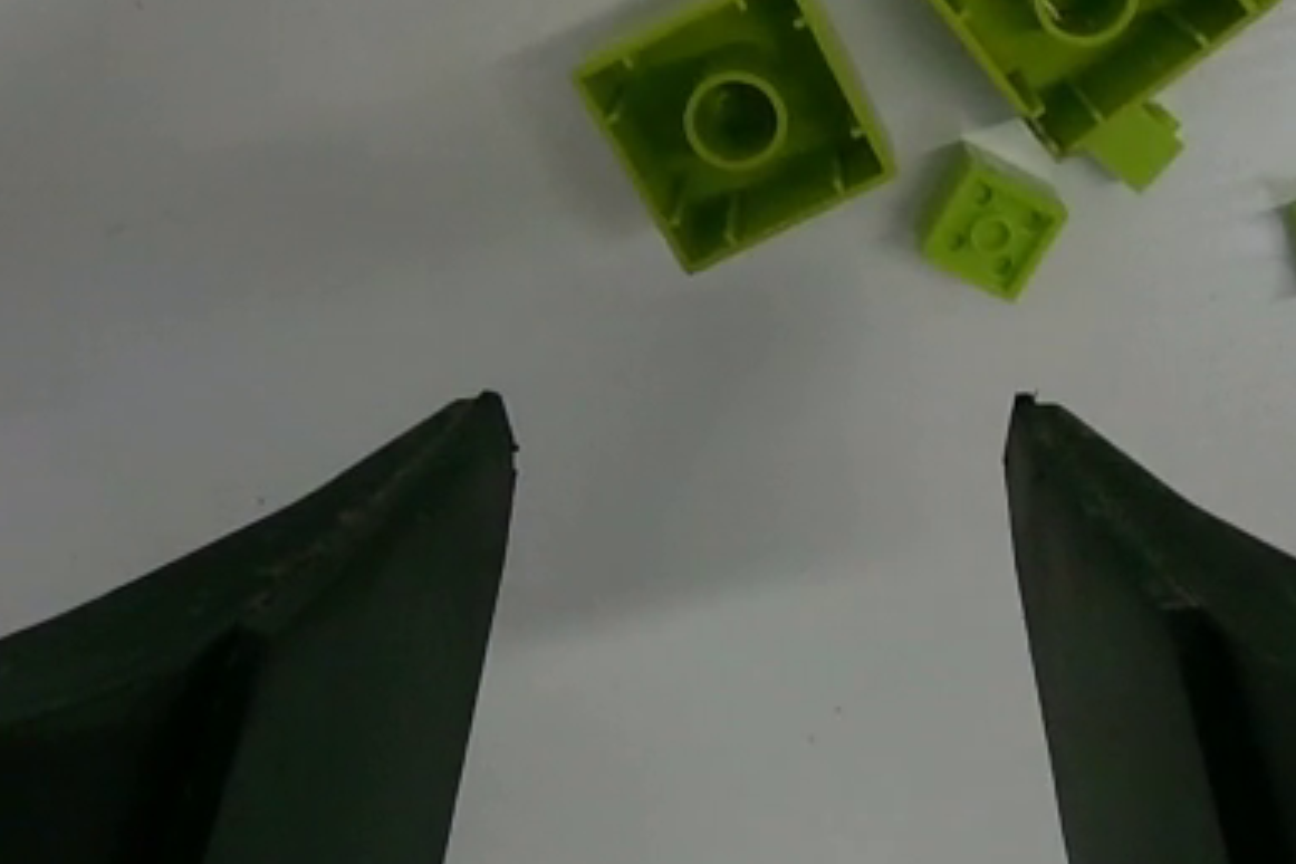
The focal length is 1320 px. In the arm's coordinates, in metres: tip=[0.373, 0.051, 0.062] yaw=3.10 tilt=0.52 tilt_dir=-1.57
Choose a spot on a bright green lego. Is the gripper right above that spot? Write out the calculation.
Bright green lego: at (738, 115)
Spot straight below the gripper: (775, 265)
Gap right in the image ≈ -0.004 m
Gap up in the image ≈ 0.026 m
Image right, in the arm's axes = (cos(yaw), sin(yaw)) = (cos(3.10), sin(3.10)) = (-0.999, 0.042)
Image up, in the arm's axes = (-sin(yaw), cos(yaw)) = (-0.042, -0.999)
Move = gap right × image right + gap up × image up = -0.004 × (-0.999, 0.042) + 0.026 × (-0.042, -0.999) = (0.003, -0.026) m
Target = tip + move = (0.373, 0.051) + (0.003, -0.026) = (0.376, 0.025) m
Distance to move = √(0.003² + (-0.026)²) = 0.026 m
Lined up (within 0.02 m)? 0.026 ≥ 0.02, so no
